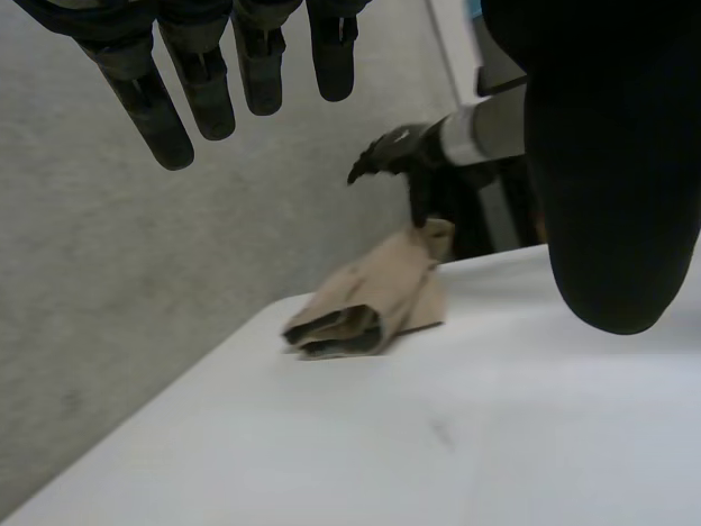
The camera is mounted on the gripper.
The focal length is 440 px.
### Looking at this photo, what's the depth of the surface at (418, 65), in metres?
Depth: 2.097 metres.

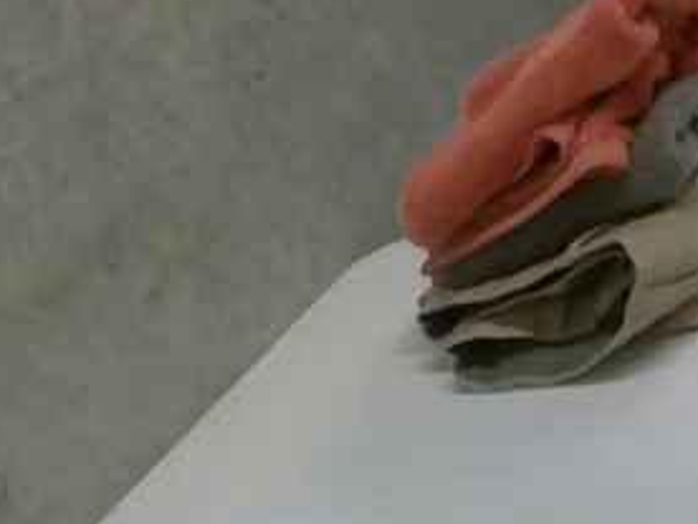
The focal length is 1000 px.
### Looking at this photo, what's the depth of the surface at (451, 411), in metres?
Depth: 0.622 metres.

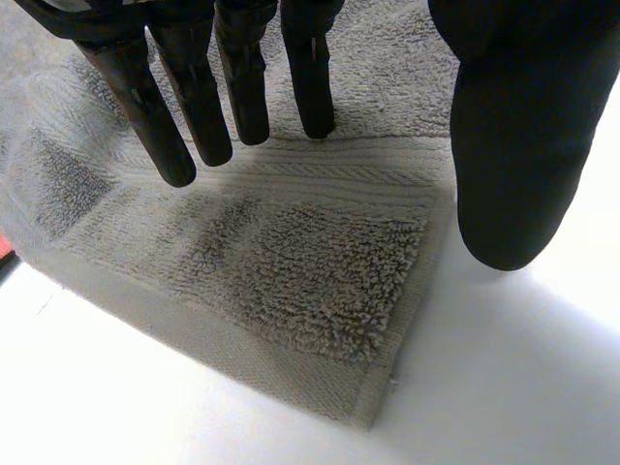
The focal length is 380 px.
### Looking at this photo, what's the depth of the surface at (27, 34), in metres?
Depth: 0.579 metres.

